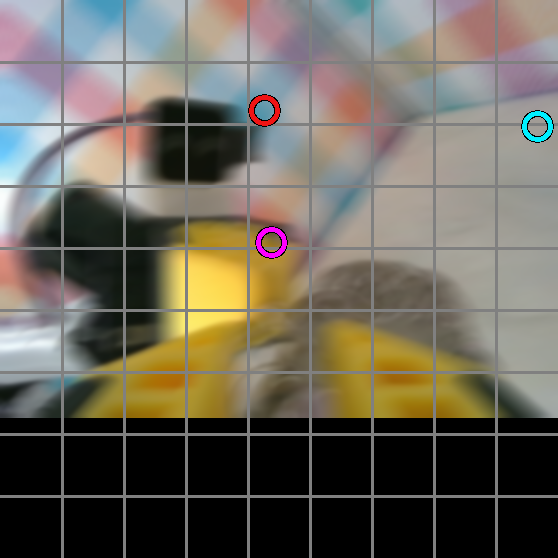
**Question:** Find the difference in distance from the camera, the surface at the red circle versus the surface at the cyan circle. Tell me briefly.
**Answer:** By about 26.7 cm.

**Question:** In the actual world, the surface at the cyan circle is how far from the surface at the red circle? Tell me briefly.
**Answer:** Around 48.7 cm, point to point.

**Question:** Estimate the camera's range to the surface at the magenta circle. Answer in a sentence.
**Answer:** It's about 14.2 cm away.

